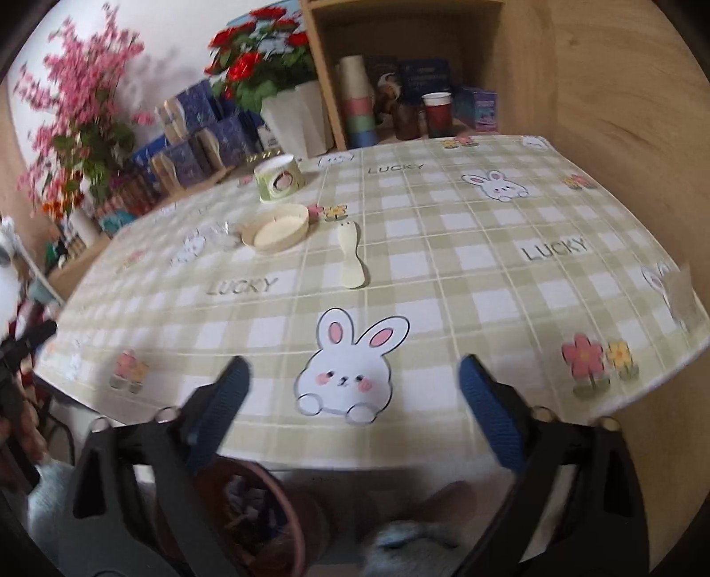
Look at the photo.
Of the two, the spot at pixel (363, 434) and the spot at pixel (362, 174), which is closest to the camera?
the spot at pixel (363, 434)
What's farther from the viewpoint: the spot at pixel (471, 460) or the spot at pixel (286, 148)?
the spot at pixel (286, 148)
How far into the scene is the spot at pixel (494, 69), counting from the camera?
around 0.454m
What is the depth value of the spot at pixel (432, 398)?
around 0.162m
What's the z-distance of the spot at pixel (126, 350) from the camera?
around 0.247m
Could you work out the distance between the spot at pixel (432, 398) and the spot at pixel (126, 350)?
around 0.350m
